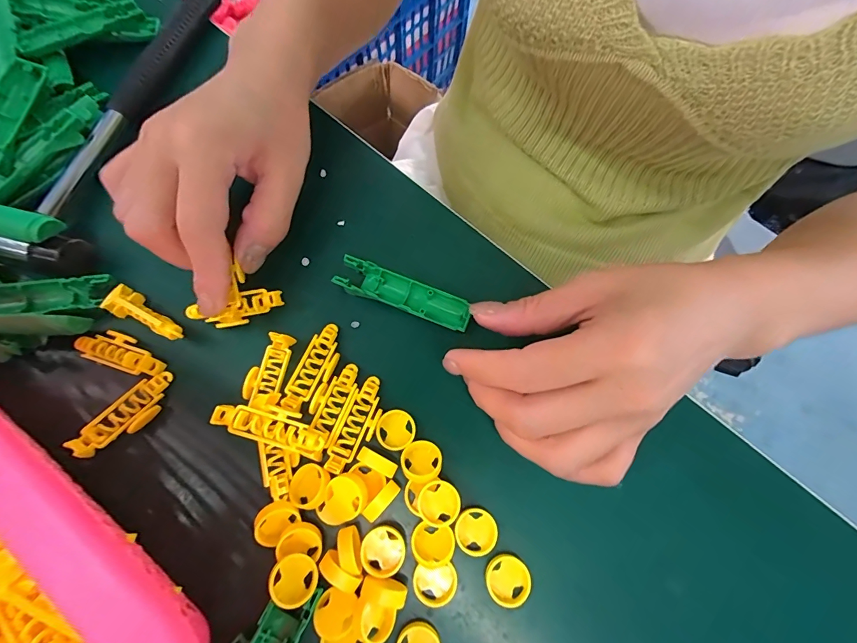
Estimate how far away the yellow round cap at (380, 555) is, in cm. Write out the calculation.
Opposite edges: (383, 525), (383, 578)
Actual span ≈ 2.4 cm
Span in the image = 578 − 525 = 53 px
Focal length ≈ 390 px
Depth = focal length × actual span / span in the image = 390 × 2.4 / 53 = 17.7 cm
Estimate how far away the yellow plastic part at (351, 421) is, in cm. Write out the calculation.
Opposite edges: (376, 377), (330, 473)
Actual span ≈ 5.3 cm
Span in the image = √((376 − 330)² + (473 − 377)²) = 106 px
Depth = focal length × actual span / span in the image = 390 × 5.3 / 106 = 19.5 cm
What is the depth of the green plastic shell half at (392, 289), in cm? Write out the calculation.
Opposite edges: (334, 276), (468, 323)
Actual span ≈ 7.9 cm
Span in the image = √((468 − 334)² + (323 − 276)²) = 142 px
Depth = focal length × actual span / span in the image = 390 × 7.9 / 142 = 21.7 cm
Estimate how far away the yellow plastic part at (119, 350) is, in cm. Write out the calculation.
Opposite edges: (76, 339), (165, 370)
Actual span ≈ 4.9 cm
Span in the image = √((165 − 76)² + (370 − 339)²) = 94 px
Depth = focal length × actual span / span in the image = 390 × 4.9 / 94 = 20.3 cm
